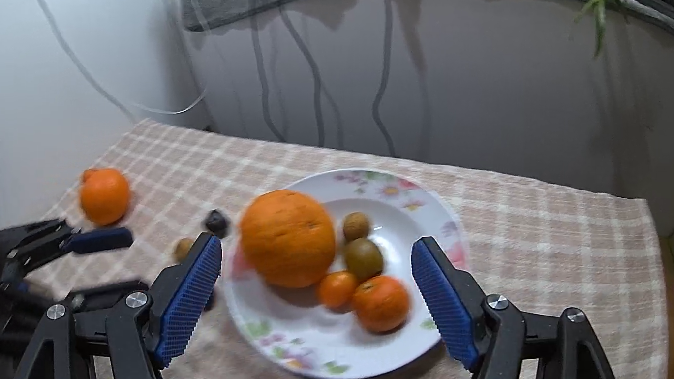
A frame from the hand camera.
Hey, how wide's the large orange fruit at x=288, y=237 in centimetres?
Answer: 6.5 cm
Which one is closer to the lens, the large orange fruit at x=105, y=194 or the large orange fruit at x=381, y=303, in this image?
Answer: the large orange fruit at x=381, y=303
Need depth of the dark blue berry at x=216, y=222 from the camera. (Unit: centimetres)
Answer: 27.6 cm
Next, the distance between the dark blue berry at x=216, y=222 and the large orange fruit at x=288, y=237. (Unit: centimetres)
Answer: 11.7 cm
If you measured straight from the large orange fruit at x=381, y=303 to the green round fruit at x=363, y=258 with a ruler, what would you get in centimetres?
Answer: 4.0 cm
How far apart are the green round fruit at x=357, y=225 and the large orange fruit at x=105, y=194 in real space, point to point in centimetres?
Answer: 29.1 cm
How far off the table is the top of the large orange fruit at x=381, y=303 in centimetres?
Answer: 4.0 cm
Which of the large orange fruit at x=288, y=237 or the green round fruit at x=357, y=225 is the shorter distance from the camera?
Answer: the large orange fruit
